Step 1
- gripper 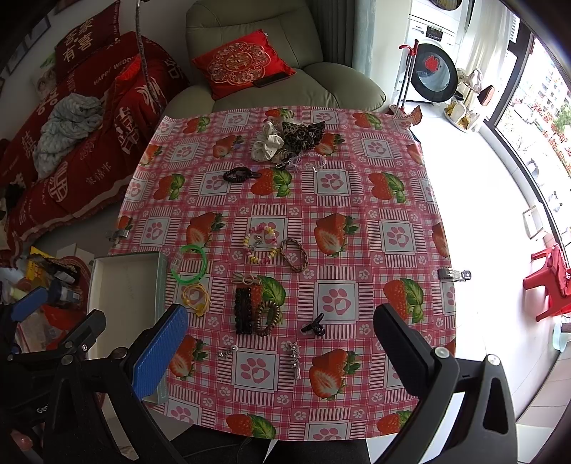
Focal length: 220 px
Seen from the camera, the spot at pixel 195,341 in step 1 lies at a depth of 0.337 meters.
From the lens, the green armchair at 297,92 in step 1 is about 0.734 meters away.
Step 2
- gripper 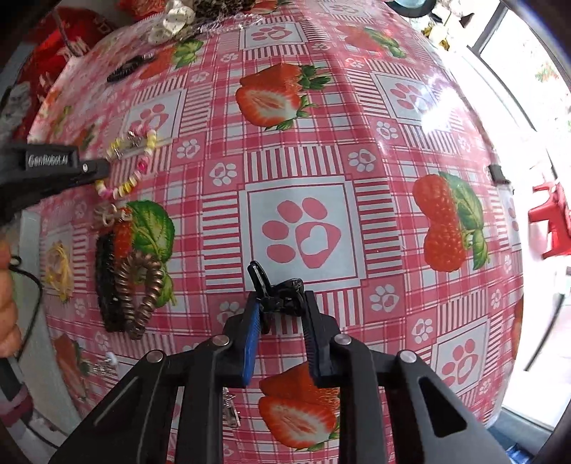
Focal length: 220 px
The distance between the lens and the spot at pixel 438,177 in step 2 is 0.136 meters.
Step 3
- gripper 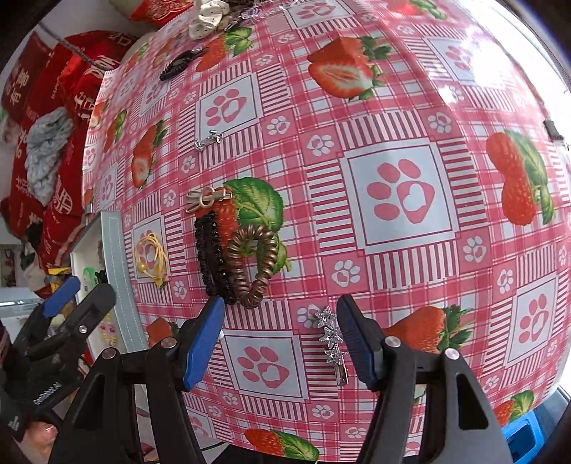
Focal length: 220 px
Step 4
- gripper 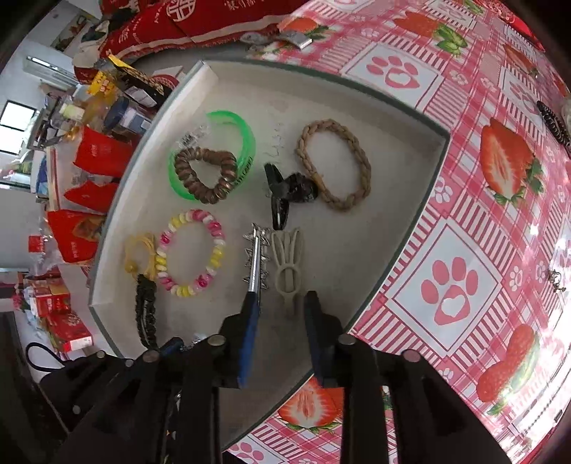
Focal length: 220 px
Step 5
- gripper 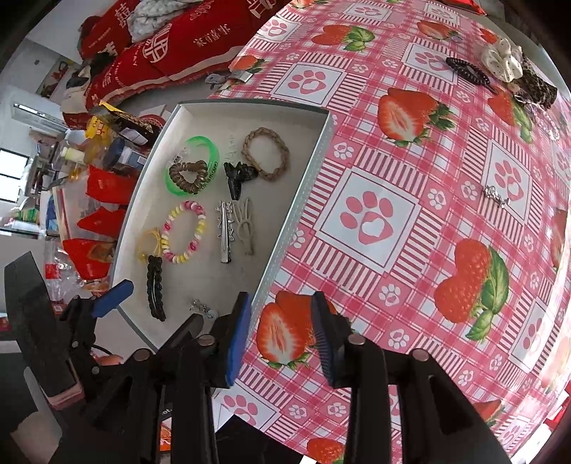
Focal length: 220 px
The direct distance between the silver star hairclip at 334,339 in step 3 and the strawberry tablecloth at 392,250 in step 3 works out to 0.073 meters.
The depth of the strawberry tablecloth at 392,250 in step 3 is 0.131 meters.
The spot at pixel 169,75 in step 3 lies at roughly 0.213 meters from the camera.
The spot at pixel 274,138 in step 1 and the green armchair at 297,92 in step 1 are 0.482 meters apart.
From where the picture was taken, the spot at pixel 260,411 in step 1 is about 0.284 meters away.
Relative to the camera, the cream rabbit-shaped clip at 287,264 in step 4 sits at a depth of 0.135 meters.
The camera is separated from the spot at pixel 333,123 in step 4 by 0.128 meters.
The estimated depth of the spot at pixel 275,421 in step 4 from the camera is 0.144 meters.
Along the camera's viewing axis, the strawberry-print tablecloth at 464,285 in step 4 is 0.106 meters out.
